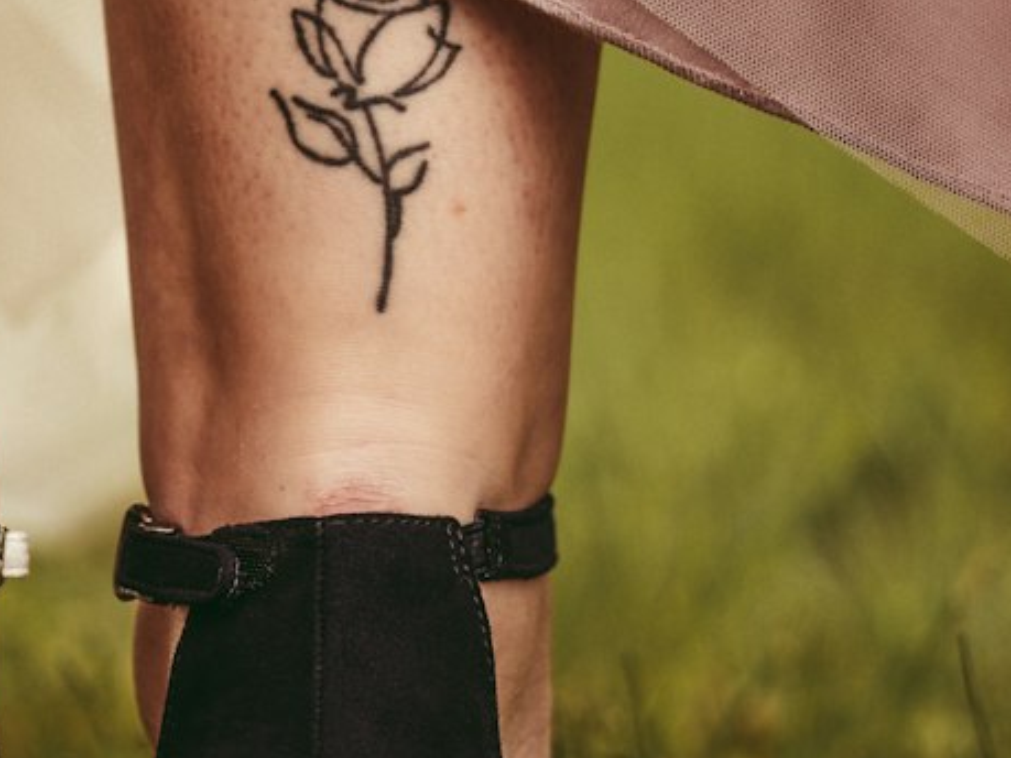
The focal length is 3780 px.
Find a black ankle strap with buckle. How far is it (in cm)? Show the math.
Location: (269, 538)
Endpoints: (115, 562), (558, 536)
Size in the image = √((558 - 115)² + (562 - 536)²) = 444 px
True size ≈ 8.5 cm
Distance from the camera = focal length × true size / size in the image = 3780 × 8.5 / 444 = 72.4 cm
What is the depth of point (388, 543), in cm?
71.1
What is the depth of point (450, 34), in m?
0.742
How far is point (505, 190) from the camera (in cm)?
74.3
